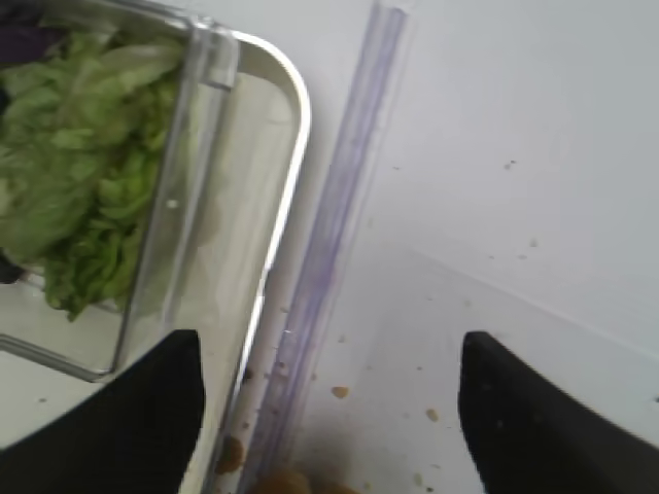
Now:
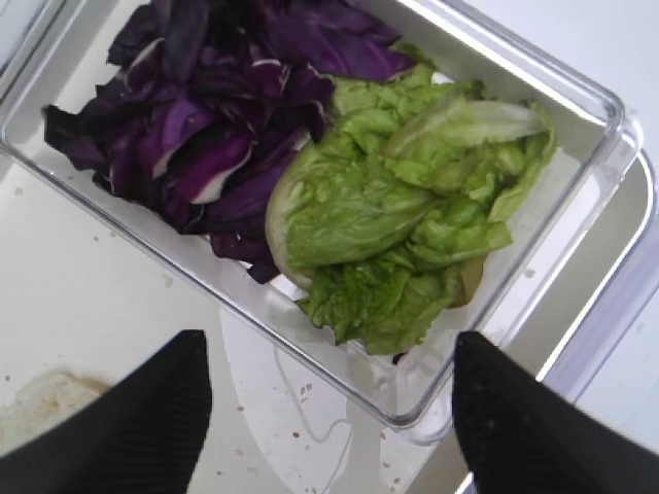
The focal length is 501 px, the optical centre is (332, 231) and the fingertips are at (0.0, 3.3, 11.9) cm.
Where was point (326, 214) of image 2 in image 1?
[28, 201]
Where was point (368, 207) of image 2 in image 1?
[59, 183]
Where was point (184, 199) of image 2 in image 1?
out of view
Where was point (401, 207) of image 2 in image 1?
[88, 174]
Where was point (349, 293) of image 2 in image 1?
[72, 269]
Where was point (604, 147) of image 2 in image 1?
[188, 61]
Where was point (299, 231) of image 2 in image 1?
[1, 226]
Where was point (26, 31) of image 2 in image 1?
out of view
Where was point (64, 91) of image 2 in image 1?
out of view
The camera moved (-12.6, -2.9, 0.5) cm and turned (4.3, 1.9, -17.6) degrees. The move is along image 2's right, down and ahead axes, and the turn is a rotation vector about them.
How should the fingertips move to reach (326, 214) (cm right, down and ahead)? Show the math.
Match in image 1: (28, 201)
Lens distortion: small
With the camera's turn undone = (28, 201) rotated by (-4.3, -1.9, 17.6) degrees = (26, 144)
Shift in x = 26 − 326 = -300 px
Pixels from centre = 26 − 332 = -306 px
Depth = (focal length × move right − pixels from centre × move ahead) ÷ shift = (501 × (-12.6) − (-306) × 0.5) ÷ (-300) = (-6312.6 − (-153)) ÷ (-300) = -6159.6 ÷ (-300) = 20.5 cm
Right of the camera = (x − centre x) × depth ÷ focal length = (326 − 332) × 20.5 ÷ 501 = -0.2 cm
Down from the camera = (y − centre y) × depth ÷ focal length = (214 − 231) × 20.5 ÷ 501 = -0.7 cm
Offset = (right, down, depth) − fingertips = (-0.2, -0.7, 20.5) − (0.0, 3.3, 11.9) = (-0.2, -4.0, 8.6) cm
Between the fingers? no
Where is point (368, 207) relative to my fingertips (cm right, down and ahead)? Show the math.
Match in image 1: (59, 183)
Lens distortion: small
With the camera's turn undone = (59, 183) rotated by (-4.3, -1.9, 17.6) degrees = (62, 136)
Shift in x = 62 − 368 = -306 px
Pixels from centre = 62 − 332 = -270 px
Depth = (focal length × move right − pixels from centre × move ahead) ÷ shift = (501 × (-12.6) − (-270) × 0.5) ÷ (-306) = (-6312.6 − (-135)) ÷ (-306) = -6177.6 ÷ (-306) = 20.2 cm
Right of the camera = (x − centre x) × depth ÷ focal length = (368 − 332) × 20.2 ÷ 501 = 1.5 cm
Down from the camera = (y − centre y) × depth ÷ focal length = (207 − 231) × 20.2 ÷ 501 = -1.0 cm
Offset = (right, down, depth) − fingertips = (1.5, -1.0, 20.2) − (0.0, 3.3, 11.9) = (1.5, -4.3, 8.3) cm
Between the fingers? no
